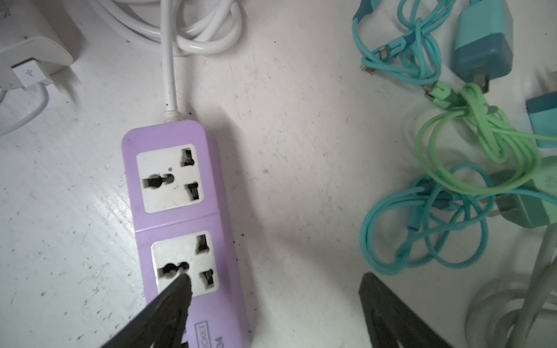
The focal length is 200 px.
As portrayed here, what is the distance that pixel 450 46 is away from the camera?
0.177 m

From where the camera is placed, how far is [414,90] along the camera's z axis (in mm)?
171

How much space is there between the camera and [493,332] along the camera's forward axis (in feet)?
0.539

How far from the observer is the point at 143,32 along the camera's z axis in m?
0.147

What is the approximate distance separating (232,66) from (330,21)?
3.60 inches

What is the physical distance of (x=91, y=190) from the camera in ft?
0.454

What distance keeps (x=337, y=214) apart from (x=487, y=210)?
0.352ft

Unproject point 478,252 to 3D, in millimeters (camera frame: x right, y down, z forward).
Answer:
(144, 54, 139)

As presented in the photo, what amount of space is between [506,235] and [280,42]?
25.3 centimetres

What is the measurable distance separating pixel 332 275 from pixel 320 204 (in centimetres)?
5.3

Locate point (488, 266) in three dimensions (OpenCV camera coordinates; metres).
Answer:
(0.184, 0.078, 0.170)

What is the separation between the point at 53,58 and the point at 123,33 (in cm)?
4.7

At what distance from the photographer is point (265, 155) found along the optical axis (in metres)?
0.153

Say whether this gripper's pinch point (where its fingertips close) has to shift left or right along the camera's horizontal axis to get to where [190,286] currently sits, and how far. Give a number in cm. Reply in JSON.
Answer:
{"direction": "left", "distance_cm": 4.1}

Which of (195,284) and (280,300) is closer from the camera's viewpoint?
(195,284)

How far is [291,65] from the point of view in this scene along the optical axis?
159mm

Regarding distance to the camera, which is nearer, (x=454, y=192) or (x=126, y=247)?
(x=126, y=247)

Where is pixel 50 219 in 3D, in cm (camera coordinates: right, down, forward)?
(-15.7, 3.1, 13.4)

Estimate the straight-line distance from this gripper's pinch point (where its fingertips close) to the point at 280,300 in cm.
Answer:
6.9

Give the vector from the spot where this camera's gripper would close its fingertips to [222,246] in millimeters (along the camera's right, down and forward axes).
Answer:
(-32, -8, 23)

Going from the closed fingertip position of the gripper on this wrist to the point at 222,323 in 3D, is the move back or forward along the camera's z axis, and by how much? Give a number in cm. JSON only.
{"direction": "forward", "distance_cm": 2.0}

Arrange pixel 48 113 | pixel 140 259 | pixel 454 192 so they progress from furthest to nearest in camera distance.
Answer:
pixel 454 192 → pixel 48 113 → pixel 140 259

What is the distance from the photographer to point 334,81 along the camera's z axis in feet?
0.535

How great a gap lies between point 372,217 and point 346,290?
6.6cm

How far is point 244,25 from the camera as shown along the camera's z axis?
15.6 cm

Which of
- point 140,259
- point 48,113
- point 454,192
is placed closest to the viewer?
point 140,259
